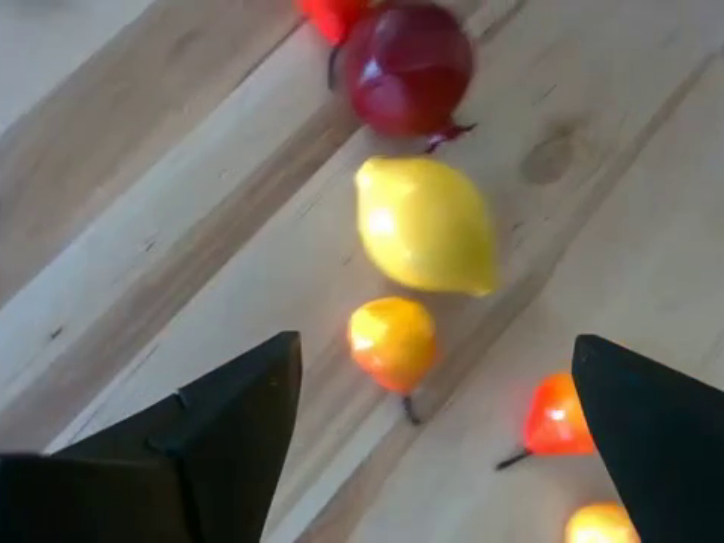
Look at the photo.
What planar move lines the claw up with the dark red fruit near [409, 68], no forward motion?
Left by 0.004m, up by 0.064m.
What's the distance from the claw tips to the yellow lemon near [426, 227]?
0.061m.
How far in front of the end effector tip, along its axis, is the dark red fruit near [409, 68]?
0.073m.
